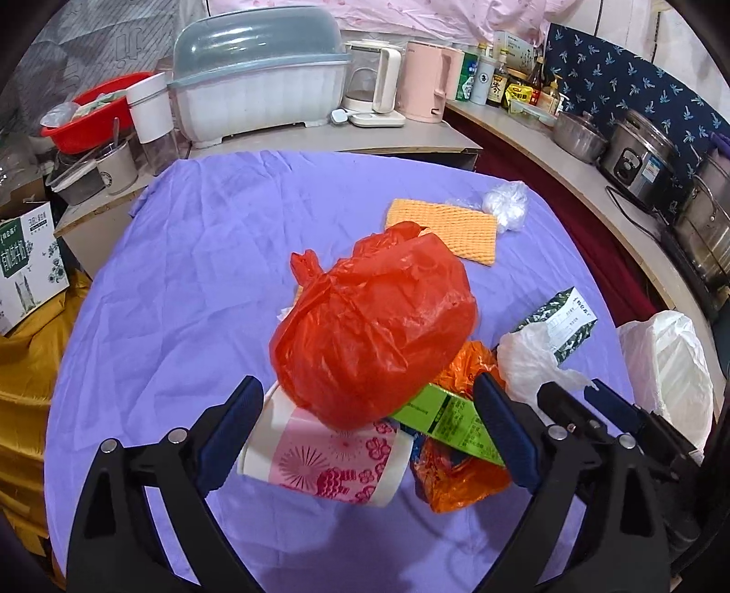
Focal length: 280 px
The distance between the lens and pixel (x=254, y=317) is 22.5 centimeters.
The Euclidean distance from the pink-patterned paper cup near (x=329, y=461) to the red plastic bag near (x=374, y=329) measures 7.9 centimeters.
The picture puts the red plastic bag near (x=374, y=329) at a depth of 10.2 centimeters.
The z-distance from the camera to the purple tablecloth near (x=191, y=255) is 25.6 centimeters.
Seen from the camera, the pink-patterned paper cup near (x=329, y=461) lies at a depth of 12.5 centimeters.
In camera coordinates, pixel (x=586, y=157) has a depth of 58.3 centimeters.
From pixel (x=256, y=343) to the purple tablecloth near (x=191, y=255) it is 13.5 centimeters.
